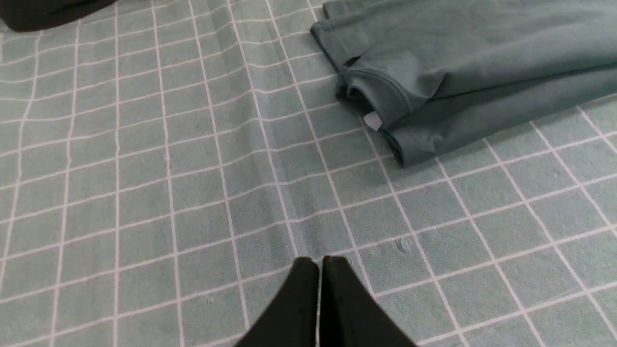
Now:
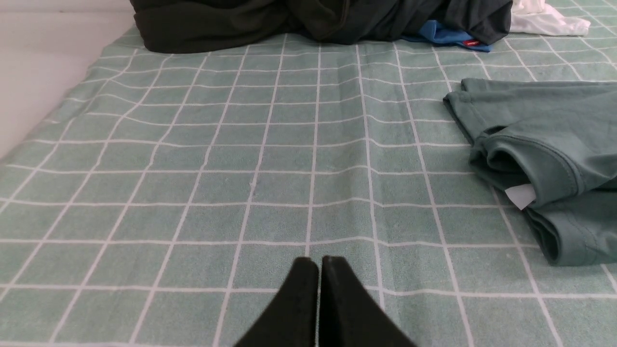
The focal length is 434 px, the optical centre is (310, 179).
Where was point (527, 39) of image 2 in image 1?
out of view
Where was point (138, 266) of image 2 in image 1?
[97, 256]
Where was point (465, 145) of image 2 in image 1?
[333, 76]
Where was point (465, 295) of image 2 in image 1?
[345, 207]
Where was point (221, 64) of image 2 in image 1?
[96, 33]
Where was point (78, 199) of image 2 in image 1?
[18, 212]
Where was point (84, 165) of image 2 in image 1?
[8, 179]
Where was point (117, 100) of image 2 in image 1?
[9, 101]
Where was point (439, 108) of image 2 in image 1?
[308, 40]
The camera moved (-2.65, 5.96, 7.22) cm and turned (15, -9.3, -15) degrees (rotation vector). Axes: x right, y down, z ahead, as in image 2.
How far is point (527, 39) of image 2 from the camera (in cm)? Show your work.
Match in image 1: out of view, so can't triangulate
Depth by eye ≈ 56.2 cm
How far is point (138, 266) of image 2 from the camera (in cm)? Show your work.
Match in image 1: (97, 256)
Lens distortion: small
Without the rotation = (97, 256) rotated by (-15, 9.3, 15) degrees = (141, 320)
Parallax in y = 320 − 266 = 54 px
Pixels from centre = 320 − 179 = 141 px
Depth = (focal length × move down − pixels from centre × move ahead) / parallax = (434 × 5.96 − 141 × 7.22) / 54 = (2586.64 − 1018.02) / 54 = 1568.62 / 54 = 29.0 cm
